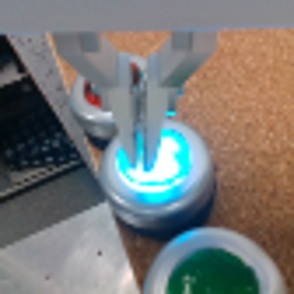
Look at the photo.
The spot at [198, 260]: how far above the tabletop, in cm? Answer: 4.2
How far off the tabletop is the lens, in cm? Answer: 21.1
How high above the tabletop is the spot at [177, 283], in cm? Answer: 4.2
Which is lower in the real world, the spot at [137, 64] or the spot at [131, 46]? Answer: spot at [131, 46]
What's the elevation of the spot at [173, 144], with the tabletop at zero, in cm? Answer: 4.3
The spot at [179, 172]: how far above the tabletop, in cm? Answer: 3.9
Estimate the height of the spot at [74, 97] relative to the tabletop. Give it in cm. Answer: 3.8
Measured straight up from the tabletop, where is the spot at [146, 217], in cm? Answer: 3.1
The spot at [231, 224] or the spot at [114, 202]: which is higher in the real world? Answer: spot at [114, 202]
